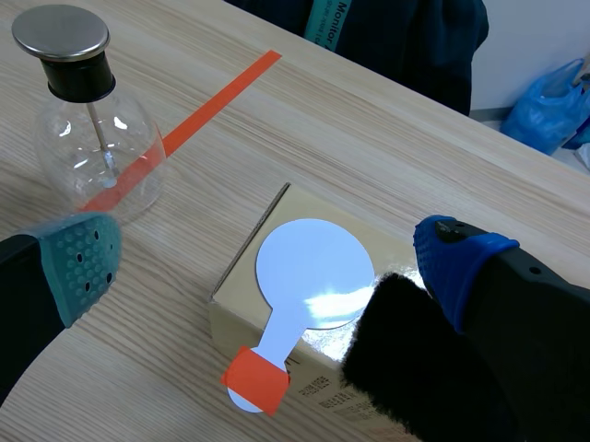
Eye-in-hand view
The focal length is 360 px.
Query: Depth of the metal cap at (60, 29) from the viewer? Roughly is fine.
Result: ~21 centimetres
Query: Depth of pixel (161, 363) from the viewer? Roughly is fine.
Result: ~26 centimetres
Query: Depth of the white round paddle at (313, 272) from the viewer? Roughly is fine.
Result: ~21 centimetres
